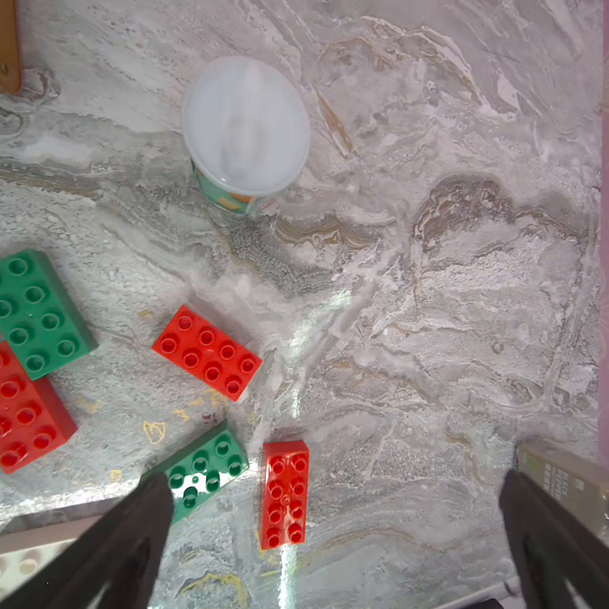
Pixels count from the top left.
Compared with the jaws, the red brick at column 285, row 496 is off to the left.
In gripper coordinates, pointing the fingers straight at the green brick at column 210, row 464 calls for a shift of 0.084 meters to the left and 0.106 meters down.
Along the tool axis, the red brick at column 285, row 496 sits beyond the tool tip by 0.097 meters.
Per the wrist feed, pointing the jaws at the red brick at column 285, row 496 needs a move down.
